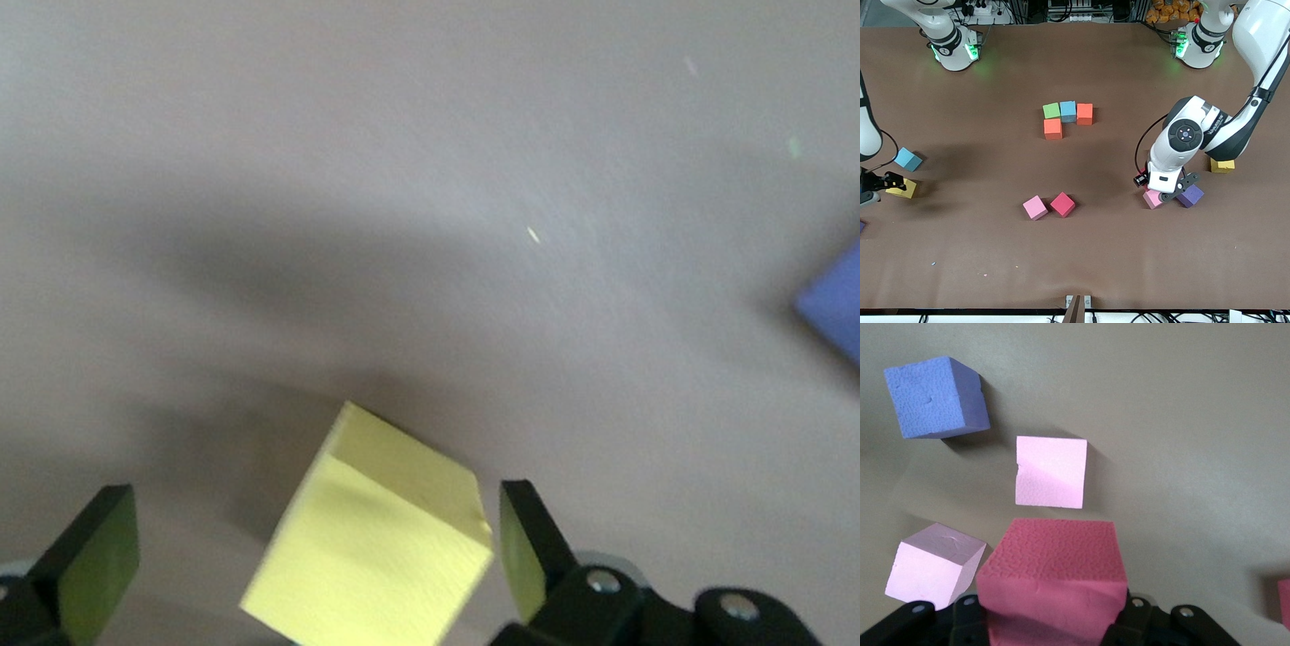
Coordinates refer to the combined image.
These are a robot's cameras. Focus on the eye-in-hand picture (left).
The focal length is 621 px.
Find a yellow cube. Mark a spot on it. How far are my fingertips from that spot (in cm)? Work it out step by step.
Where the fingertips would meet: pixel (319, 490), depth ≈ 16.4 cm
Yellow cube: pixel (371, 552), depth ≈ 19.7 cm
Ahead = object depth − fingertip depth = 19.7 − 16.4 = 3.3 cm
Right of the fingertips ≈ 1.4 cm
Down from the fingertips ≈ 3.2 cm
Straight-line distance = √(ahead² + right² + down²) = √(3.3² + 1.4² + 3.2²) = 4.8 cm
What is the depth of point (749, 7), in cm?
23.4
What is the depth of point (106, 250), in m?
0.262
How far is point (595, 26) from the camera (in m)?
0.240
